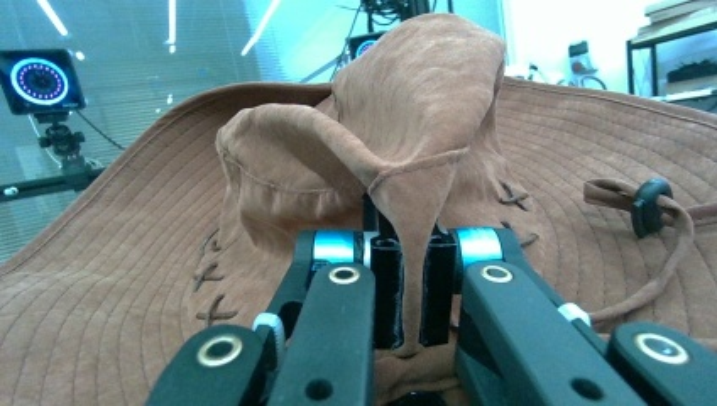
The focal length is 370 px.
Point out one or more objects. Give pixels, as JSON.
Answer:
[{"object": "black bead", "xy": [648, 203]}, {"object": "crown", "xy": [411, 210]}]

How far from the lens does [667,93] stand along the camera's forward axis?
2.571 meters

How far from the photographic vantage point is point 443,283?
90mm

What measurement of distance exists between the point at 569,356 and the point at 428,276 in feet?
0.126

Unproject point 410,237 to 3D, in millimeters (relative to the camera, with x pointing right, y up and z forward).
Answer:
(13, -9, 89)

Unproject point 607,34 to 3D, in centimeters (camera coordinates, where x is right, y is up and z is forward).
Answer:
(193.5, 130.0, 282.4)

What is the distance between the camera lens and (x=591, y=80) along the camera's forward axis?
117.12 inches

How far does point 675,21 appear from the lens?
2338 millimetres

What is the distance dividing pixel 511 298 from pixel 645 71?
352.2 centimetres

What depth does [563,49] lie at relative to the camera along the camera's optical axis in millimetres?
3064

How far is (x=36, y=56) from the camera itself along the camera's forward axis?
0.750 meters

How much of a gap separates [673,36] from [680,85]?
33.4cm

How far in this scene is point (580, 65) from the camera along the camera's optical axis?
3005 millimetres

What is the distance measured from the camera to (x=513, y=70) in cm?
275.3
